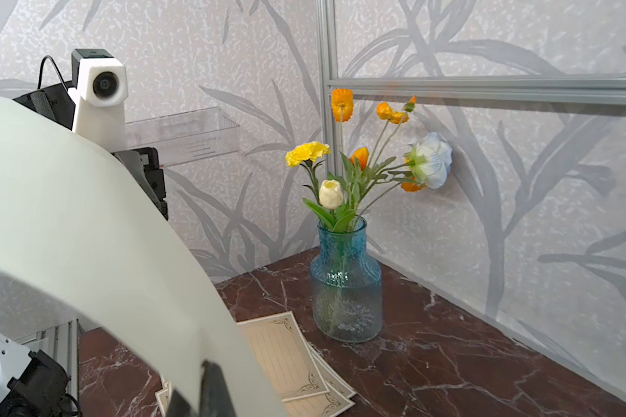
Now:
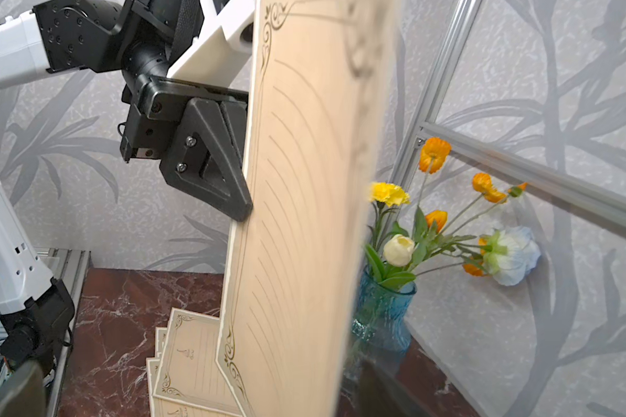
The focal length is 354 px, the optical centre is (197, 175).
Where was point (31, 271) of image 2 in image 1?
[4, 354]
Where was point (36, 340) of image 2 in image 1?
[34, 416]
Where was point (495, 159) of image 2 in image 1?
[392, 88]
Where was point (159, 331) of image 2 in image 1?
hidden
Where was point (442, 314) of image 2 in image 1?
[408, 238]
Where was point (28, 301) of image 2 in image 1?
[11, 382]
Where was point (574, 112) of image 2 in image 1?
[430, 25]
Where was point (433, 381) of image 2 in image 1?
[419, 299]
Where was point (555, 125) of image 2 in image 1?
[421, 41]
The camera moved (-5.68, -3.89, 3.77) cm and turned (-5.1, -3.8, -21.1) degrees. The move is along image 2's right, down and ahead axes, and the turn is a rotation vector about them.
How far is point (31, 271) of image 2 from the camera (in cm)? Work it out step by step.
Same point in image 1: (4, 354)
Lens distortion: small, but non-square pixels can throw off triangulation
Depth by eye ≈ 46.9 cm
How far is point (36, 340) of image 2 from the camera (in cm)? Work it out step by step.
Same point in image 1: (34, 416)
Lens distortion: small, but non-square pixels can throw off triangulation
Depth by eye ≈ 46.9 cm
